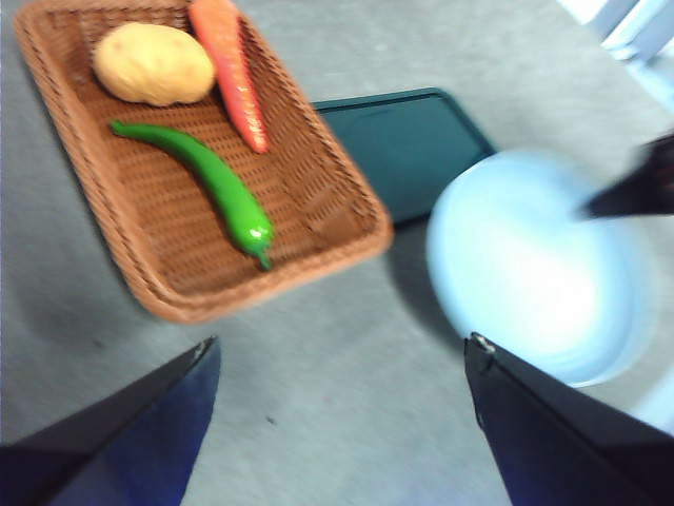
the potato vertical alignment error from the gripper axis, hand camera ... 7.9 centimetres up
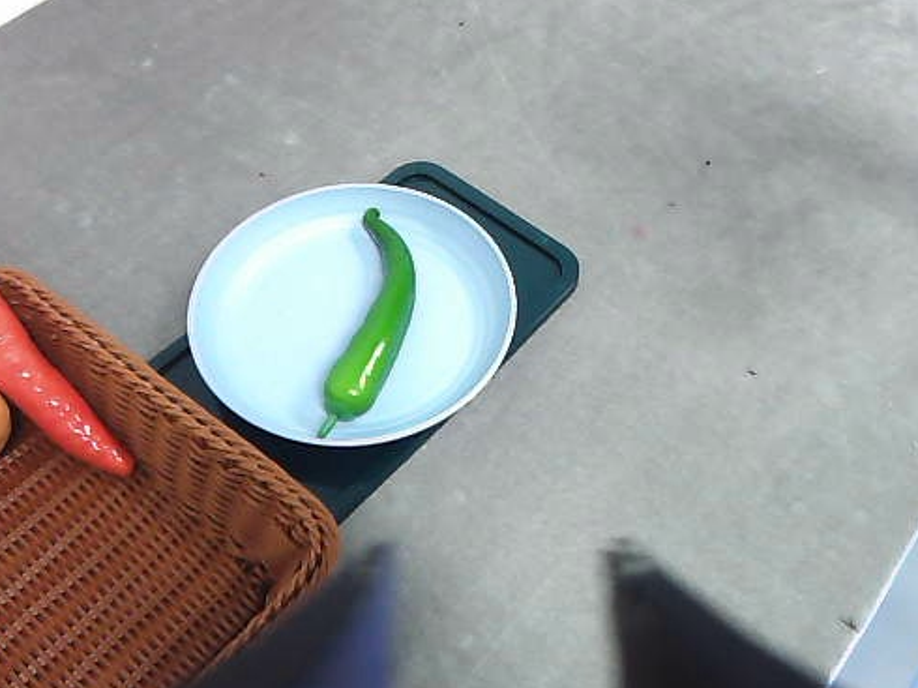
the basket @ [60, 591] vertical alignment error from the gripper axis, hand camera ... 17.7 centimetres down
